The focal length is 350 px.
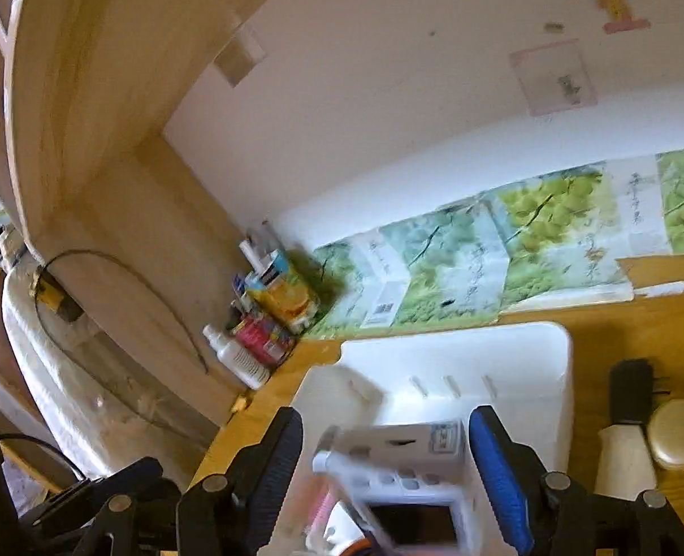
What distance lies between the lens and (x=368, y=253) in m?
0.527

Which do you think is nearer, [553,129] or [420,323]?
[553,129]

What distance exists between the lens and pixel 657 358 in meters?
0.195

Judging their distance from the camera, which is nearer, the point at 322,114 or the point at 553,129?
the point at 553,129

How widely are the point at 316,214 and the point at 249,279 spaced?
149mm

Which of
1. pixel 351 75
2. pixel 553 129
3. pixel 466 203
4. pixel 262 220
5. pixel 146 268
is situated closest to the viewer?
pixel 553 129

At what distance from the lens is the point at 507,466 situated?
7.2cm

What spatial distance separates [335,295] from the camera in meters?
0.626

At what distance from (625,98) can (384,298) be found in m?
0.420

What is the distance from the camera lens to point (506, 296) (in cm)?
36.8

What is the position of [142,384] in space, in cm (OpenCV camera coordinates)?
(-34.4, 16.5, 50.6)

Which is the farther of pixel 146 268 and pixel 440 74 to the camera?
pixel 146 268

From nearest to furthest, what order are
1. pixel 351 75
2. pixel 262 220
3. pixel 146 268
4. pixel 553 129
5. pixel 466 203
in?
pixel 553 129 → pixel 351 75 → pixel 466 203 → pixel 146 268 → pixel 262 220

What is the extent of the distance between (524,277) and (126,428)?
2.088 feet

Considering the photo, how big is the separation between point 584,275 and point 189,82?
57.1 centimetres

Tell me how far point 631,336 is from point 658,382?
56mm

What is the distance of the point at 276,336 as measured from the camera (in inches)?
22.31

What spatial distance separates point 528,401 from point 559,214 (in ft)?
0.720

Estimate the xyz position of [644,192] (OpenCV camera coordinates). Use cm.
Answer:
(31.1, -10.6, 26.0)

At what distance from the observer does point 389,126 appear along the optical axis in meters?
0.373

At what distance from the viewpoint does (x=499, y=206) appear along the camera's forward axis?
0.372m

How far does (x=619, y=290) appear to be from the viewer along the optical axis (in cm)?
26.6

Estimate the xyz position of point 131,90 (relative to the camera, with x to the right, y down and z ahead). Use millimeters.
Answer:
(-239, -214, 299)
